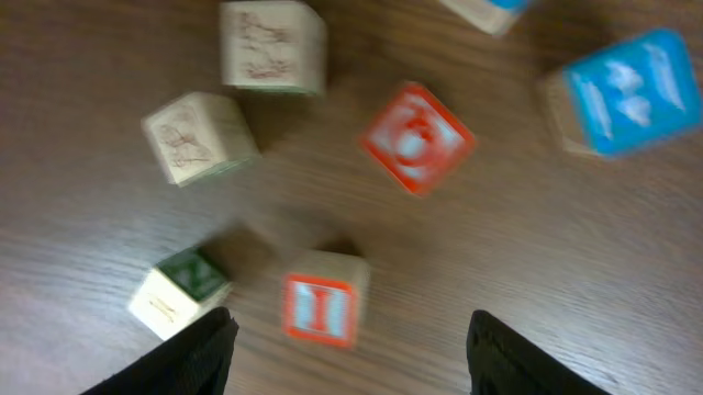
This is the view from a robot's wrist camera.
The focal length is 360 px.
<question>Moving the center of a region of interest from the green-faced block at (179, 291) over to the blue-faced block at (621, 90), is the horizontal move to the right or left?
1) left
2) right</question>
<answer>2)</answer>
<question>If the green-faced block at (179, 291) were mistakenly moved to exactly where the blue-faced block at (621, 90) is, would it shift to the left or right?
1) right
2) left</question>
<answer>1)</answer>
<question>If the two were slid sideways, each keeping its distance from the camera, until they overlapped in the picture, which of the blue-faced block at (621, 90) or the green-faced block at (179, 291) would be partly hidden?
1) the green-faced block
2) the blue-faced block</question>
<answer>1)</answer>
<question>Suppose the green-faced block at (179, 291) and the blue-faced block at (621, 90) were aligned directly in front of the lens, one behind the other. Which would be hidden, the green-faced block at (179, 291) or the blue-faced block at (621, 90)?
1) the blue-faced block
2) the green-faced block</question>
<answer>2)</answer>
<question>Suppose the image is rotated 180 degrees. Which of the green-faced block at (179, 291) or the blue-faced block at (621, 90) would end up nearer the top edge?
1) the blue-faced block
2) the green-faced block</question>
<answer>2)</answer>
